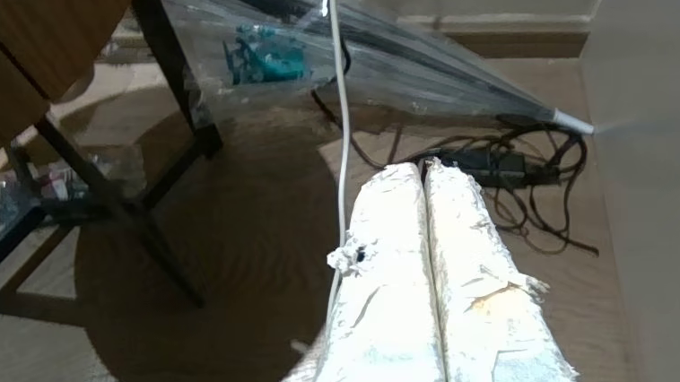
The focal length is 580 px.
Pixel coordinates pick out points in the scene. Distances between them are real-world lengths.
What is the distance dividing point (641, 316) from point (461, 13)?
470 mm

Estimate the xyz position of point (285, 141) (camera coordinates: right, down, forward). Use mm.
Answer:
(-74, -71, 834)

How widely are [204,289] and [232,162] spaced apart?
0.603 feet

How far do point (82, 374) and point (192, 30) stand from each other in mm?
447

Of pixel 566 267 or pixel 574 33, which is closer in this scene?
pixel 566 267

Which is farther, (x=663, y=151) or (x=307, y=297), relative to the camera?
(x=307, y=297)

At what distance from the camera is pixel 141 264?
77.2 centimetres

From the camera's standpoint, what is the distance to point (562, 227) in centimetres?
73.6

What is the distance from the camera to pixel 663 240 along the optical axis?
591mm

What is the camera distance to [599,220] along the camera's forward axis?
735 millimetres

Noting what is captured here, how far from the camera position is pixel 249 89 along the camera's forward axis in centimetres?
70.3

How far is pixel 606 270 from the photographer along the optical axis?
707mm

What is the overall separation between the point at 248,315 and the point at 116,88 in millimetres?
405

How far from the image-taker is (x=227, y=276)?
75.9 centimetres

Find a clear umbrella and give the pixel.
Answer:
(352,44)

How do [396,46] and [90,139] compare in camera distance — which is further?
[90,139]

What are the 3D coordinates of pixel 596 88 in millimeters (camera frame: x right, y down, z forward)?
(356, -143, 781)

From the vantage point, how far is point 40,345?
0.74 meters
